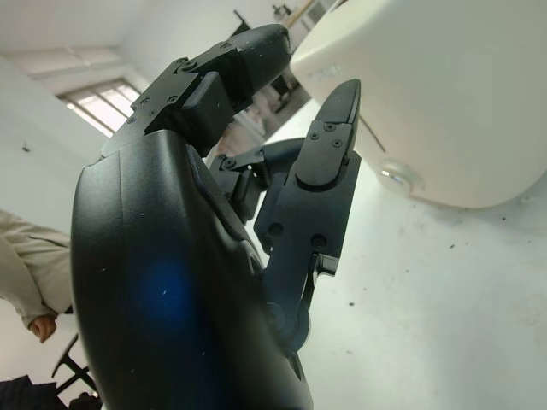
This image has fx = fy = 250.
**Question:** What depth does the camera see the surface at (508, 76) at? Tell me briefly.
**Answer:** Estimated at 12.4 centimeters.

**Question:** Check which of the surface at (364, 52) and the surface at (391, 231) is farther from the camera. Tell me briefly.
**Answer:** Farther: the surface at (391, 231)

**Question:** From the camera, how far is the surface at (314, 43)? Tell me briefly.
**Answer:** About 17.4 centimeters.

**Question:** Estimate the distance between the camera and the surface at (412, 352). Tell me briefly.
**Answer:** 15.9 centimeters.

